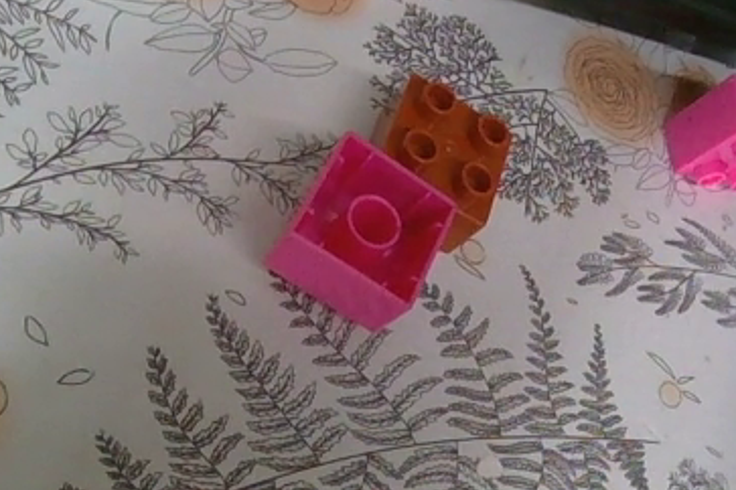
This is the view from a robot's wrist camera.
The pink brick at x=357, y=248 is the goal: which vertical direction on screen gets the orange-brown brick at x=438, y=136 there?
down

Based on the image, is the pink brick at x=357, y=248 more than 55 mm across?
nope

